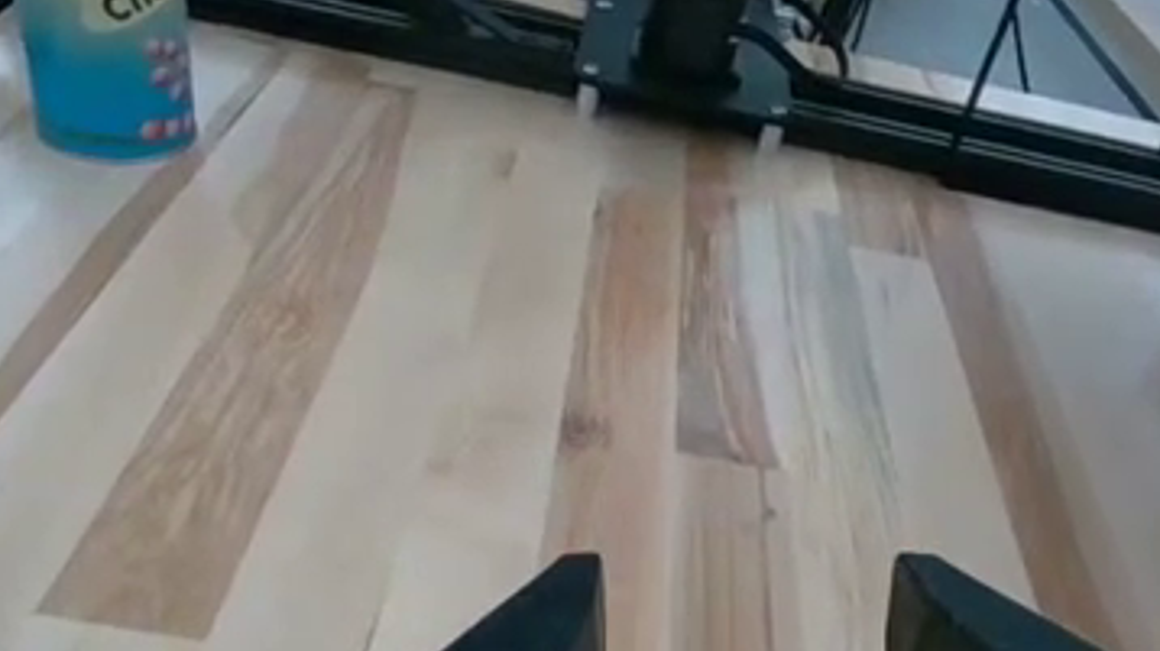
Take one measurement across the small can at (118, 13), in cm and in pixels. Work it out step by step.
Physical size ≈ 6.3 cm
Edge pixels: (20, 21), (182, 9)
Apparent size = √((182 - 20)² + (21 - 9)²) = 162 px
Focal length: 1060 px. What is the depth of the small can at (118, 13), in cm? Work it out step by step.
Distance = focal length · physical size / apparent size = 1060 · 6.3 / 162 = 41.2 cm
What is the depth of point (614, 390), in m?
0.412
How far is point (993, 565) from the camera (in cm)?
38.2
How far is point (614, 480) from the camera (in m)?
0.374
